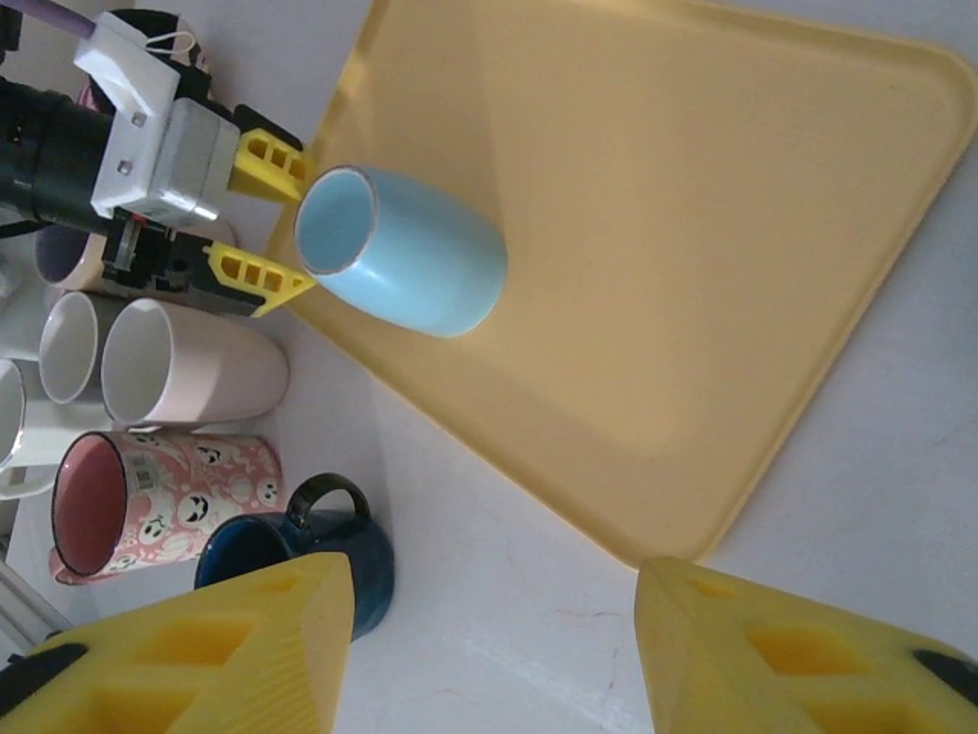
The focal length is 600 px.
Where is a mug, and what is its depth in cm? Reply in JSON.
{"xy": [402, 251], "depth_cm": 30.1}
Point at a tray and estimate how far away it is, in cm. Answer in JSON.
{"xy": [708, 179], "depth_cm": 30.5}
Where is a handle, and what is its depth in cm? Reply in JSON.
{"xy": [317, 485], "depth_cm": 32.8}
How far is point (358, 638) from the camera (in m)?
0.37
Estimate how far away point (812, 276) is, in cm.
27.5
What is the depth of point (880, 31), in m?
0.27
